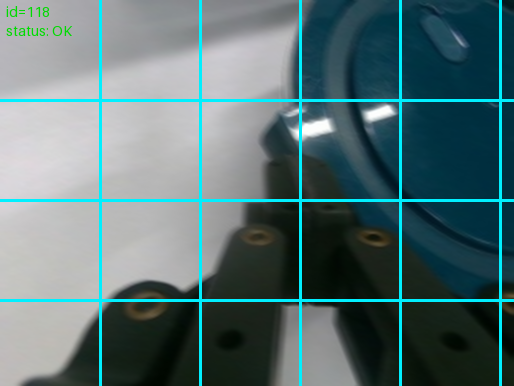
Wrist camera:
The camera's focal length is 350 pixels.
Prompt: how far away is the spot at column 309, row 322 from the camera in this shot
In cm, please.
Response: 15.3 cm

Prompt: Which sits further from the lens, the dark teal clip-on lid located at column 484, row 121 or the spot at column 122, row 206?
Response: the spot at column 122, row 206

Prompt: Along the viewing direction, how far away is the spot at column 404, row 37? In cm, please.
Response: 11.1 cm

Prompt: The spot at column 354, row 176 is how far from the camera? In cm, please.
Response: 9.4 cm

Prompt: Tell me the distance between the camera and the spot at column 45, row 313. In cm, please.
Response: 13.6 cm

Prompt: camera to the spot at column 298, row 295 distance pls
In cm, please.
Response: 8.8 cm

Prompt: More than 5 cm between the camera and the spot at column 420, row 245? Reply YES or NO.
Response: YES

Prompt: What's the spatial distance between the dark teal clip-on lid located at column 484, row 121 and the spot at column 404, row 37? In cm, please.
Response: 3.8 cm

